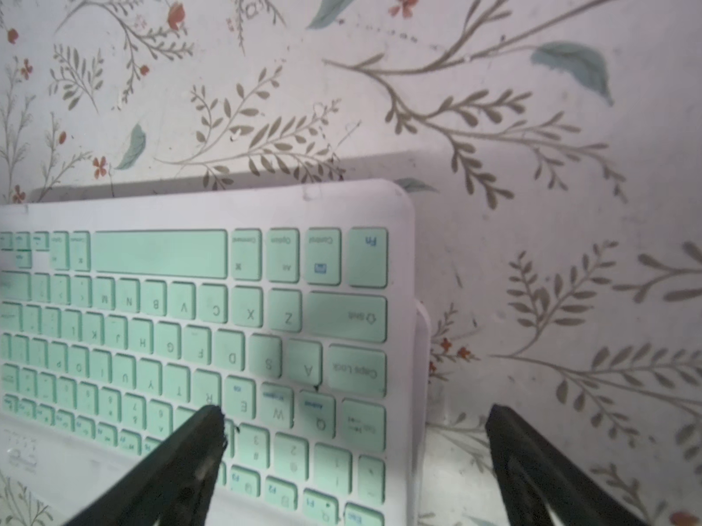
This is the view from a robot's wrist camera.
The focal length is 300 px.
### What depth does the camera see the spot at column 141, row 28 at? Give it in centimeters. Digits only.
15.5

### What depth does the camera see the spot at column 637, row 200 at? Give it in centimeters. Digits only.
8.7

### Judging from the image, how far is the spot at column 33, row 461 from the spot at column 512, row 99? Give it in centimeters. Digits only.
31.1

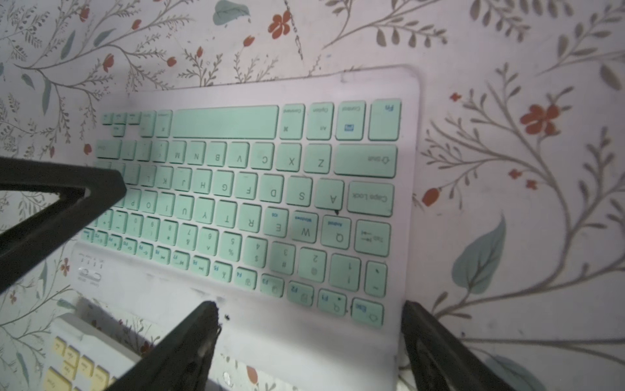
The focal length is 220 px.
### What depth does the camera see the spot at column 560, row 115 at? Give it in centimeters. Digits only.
8.9

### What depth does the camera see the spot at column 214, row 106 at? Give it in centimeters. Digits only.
14.8

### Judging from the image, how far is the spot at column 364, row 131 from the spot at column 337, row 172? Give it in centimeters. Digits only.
2.4

